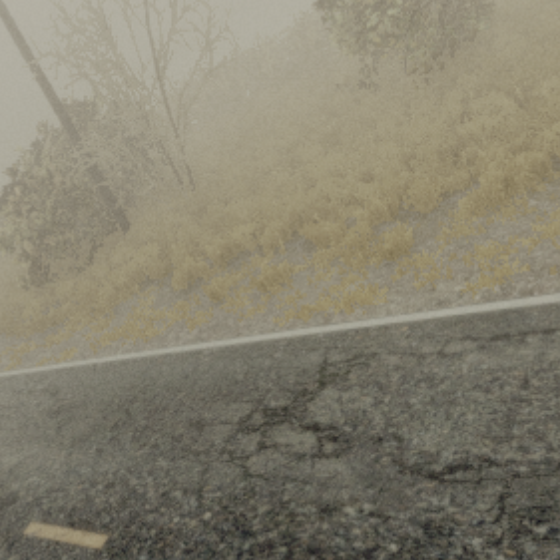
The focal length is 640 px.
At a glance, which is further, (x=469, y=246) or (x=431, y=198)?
(x=431, y=198)

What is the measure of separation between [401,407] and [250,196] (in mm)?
9694

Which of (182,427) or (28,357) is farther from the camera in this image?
(28,357)

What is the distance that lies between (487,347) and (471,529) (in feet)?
7.33

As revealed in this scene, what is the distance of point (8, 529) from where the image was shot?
7213 mm

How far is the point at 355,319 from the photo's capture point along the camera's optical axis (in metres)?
8.43

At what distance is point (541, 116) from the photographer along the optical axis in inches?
407

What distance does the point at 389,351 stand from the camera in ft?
23.8

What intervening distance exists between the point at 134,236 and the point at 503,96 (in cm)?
895

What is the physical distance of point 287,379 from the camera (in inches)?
299

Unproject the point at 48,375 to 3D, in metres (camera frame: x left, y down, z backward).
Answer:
(4.31, 1.77, -11.25)

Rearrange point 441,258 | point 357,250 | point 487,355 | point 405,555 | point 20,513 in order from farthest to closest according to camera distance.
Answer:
point 357,250, point 441,258, point 20,513, point 487,355, point 405,555

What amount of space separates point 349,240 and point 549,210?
7.85ft

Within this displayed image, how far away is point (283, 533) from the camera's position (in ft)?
17.8

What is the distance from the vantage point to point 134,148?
1941 cm

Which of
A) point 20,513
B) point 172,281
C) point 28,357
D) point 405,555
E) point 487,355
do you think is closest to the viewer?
point 405,555

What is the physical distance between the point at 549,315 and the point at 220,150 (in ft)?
45.9

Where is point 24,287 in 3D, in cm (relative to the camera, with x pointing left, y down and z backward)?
(698, 19, -1663)

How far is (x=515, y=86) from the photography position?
39.9 ft

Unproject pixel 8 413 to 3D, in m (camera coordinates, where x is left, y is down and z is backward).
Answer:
(4.79, 2.35, -10.45)

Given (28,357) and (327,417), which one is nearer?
(327,417)

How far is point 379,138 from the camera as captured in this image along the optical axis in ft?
46.7
